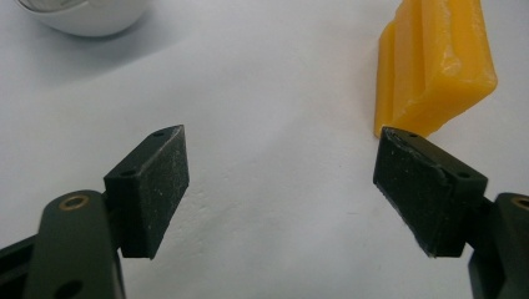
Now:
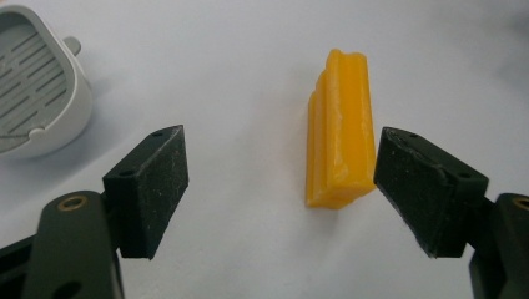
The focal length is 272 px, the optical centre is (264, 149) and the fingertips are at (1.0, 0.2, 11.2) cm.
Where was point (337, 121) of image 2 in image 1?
[445, 16]
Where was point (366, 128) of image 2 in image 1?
[478, 29]
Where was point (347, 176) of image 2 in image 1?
[459, 71]
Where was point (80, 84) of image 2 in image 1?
out of view
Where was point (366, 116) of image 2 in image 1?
[477, 18]
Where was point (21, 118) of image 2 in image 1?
out of view
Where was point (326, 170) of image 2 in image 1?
[424, 72]
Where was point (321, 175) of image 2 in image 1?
[412, 83]
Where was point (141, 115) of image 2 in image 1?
[198, 23]
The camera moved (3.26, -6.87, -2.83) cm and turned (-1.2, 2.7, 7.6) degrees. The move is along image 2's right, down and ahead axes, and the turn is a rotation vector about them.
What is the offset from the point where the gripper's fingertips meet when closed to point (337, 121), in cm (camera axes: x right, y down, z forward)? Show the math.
In image 1: (445, 16)
Lens distortion: small
With the camera's turn undone = (445, 16) rotated by (1.2, -2.7, -7.6) degrees = (410, -9)
Shift in y = -9 - 121 = -130 px
Pixels from centre = -9 - 149 = -158 px
Depth = (focal length × move down - pixels from centre × move ahead) / shift = (272 × (-6.87) - (-158) × (-2.83)) / (-130) = (-1868.64 - 447.14) / (-130) = -2315.78 / (-130) = 17.8 cm
Right of the camera = (x - centre x) × depth / focal length = (337 - 264) × 17.8 / 272 = 4.8 cm
Down from the camera = (y - centre y) × depth / focal length = (121 - 149) × 17.8 / 272 = -1.8 cm
From the fingertips = (right, down, depth) - fingertips = (4.8, -1.8, 17.8) - (1.0, 0.2, 11.2) = (3.8, -2.0, 6.6) cm
Between the fingers? no
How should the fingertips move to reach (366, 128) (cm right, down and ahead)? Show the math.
In image 1: (478, 29)
Lens distortion: small
With the camera's turn undone = (478, 29) rotated by (1.2, -2.7, -7.6) degrees = (443, 0)
Shift in y = 0 - 128 = -128 px
Pixels from centre = 0 - 149 = -149 px
Depth = (focal length × move down - pixels from centre × move ahead) / shift = (272 × (-6.87) - (-149) × (-2.83)) / (-128) = (-1868.64 - 421.67) / (-128) = -2290.31 / (-128) = 17.9 cm
Right of the camera = (x - centre x) × depth / focal length = (366 - 264) × 17.9 / 272 = 6.7 cm
Down from the camera = (y - centre y) × depth / focal length = (128 - 149) × 17.9 / 272 = -1.4 cm
From the fingertips = (right, down, depth) - fingertips = (6.7, -1.4, 17.9) - (1.0, 0.2, 11.2) = (5.7, -1.6, 6.7) cm
Between the fingers? no
